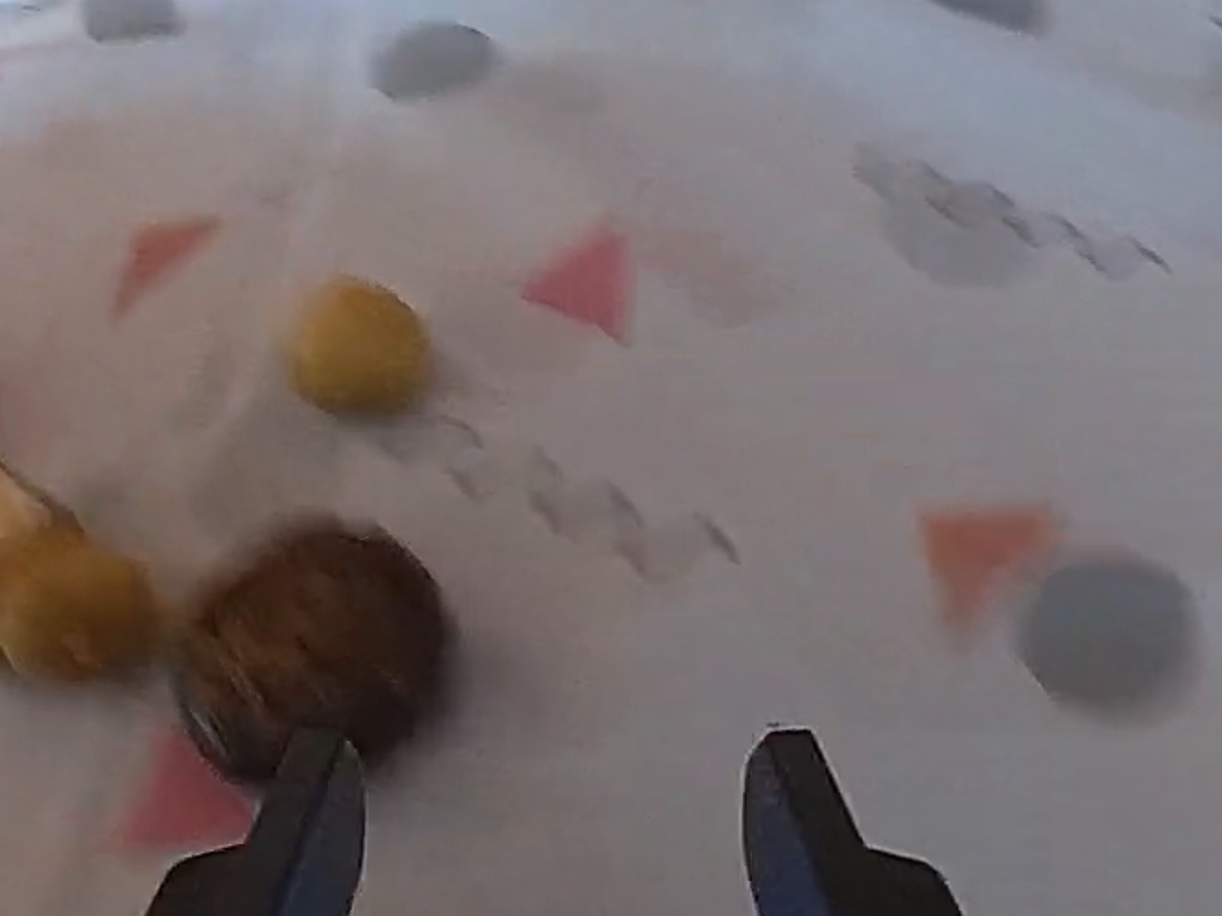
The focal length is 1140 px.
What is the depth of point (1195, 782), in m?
0.147
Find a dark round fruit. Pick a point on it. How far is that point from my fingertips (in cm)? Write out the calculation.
Where the fingertips would meet: at (558, 766), depth ≈ 12.9 cm
Dark round fruit: at (323, 631), depth ≈ 16.3 cm
Ahead = object depth − fingertip depth = 16.3 − 12.9 = 3.4 cm
Right of the fingertips ≈ -3.4 cm
Down from the fingertips ≈ -1.1 cm
Total distance = √(ahead² + right² + down²) = √(3.4² + (-3.4)² + (-1.1)²) = 4.9 cm
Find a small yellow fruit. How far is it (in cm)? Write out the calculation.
Position in the image: (354, 347)
Edges: (288, 346), (430, 346)
Span in pixels = 430 − 288 = 142 px
True span ≈ 2.7 cm
Depth = focal length × true span ÷ span in pixels = 1140 × 2.7 ÷ 142 = 21.7 cm
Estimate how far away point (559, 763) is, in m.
0.168
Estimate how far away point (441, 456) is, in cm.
20.5
